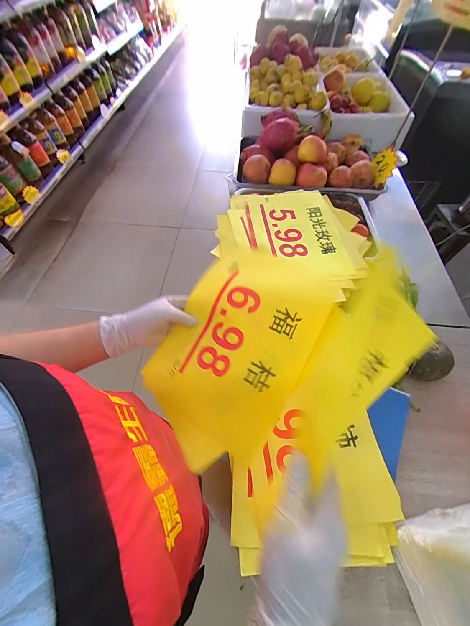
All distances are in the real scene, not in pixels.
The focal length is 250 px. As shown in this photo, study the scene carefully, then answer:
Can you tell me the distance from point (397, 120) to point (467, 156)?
1227mm

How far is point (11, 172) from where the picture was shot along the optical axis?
1583 mm

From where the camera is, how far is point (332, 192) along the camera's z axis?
761 mm

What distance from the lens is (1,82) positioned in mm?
1552

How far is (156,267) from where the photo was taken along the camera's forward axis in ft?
7.08

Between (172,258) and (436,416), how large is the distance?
199.7 centimetres

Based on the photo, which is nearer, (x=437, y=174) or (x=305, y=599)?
(x=305, y=599)

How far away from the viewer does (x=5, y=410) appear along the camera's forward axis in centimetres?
17.8

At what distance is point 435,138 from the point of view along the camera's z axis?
162.6 centimetres

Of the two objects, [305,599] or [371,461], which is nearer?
[305,599]

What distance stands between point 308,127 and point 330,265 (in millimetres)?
635

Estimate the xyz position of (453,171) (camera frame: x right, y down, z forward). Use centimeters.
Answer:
(151.8, -98.2, 174.5)

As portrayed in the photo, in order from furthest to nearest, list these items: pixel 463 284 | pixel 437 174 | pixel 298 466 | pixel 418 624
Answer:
pixel 437 174
pixel 463 284
pixel 418 624
pixel 298 466

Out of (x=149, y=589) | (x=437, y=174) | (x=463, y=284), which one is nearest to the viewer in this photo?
(x=149, y=589)

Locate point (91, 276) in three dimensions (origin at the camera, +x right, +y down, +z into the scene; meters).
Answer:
(-1.168, -0.294, 2.046)

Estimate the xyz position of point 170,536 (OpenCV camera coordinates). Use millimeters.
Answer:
(-56, 193, 217)

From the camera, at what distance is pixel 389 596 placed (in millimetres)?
358

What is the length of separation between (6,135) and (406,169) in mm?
2657

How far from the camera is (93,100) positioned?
204.8 centimetres

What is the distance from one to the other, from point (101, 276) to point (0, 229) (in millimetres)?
657

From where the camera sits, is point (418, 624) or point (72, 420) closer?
point (72, 420)

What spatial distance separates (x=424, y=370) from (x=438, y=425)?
0.356 feet

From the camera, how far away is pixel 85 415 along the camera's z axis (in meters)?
0.21
